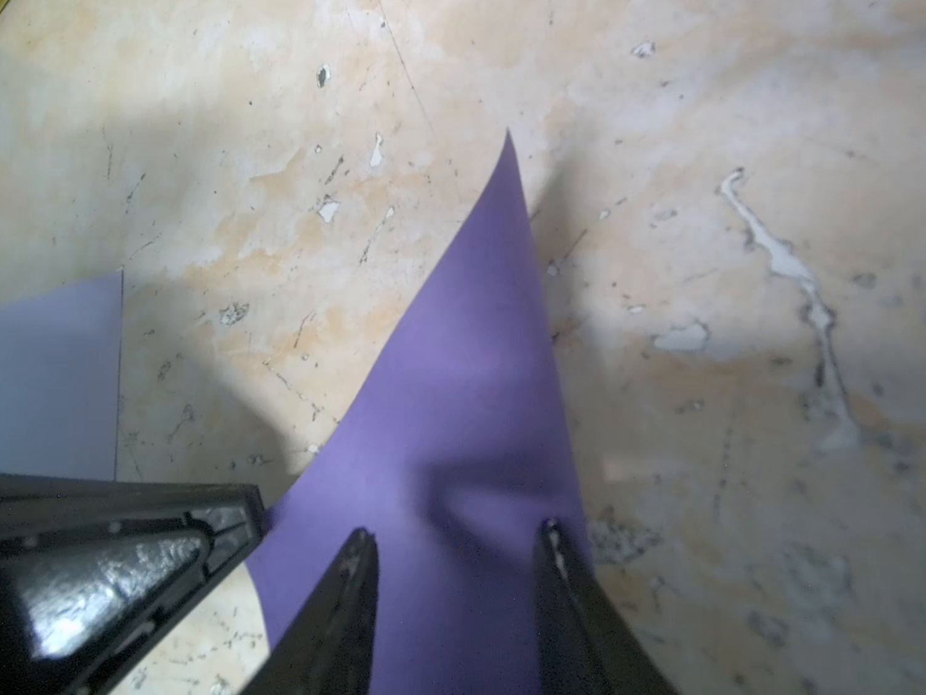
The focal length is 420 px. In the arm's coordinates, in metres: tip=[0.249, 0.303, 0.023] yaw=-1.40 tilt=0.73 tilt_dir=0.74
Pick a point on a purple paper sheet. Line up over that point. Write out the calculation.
Purple paper sheet: at (443, 466)
Spot straight below the gripper: (457, 540)
Offset right in the picture ≈ -0.003 m
Offset up in the picture ≈ 0.016 m
Picture right, in the arm's axes = (cos(yaw), sin(yaw)) = (cos(-1.40), sin(-1.40)) = (0.170, -0.985)
Picture up, in the arm's axes = (-sin(yaw), cos(yaw)) = (0.985, 0.170)
Move = offset right × picture right + offset up × picture up = -0.003 × (0.170, -0.985) + 0.016 × (0.985, 0.170) = (0.015, 0.006) m
Target = tip + move = (0.249, 0.303) + (0.015, 0.006) = (0.264, 0.309) m
Length of the move = √(0.015² + 0.006²) = 0.016 m
Lined up to begin with (within 0.02 m)? 0.016 < 0.02, so yes
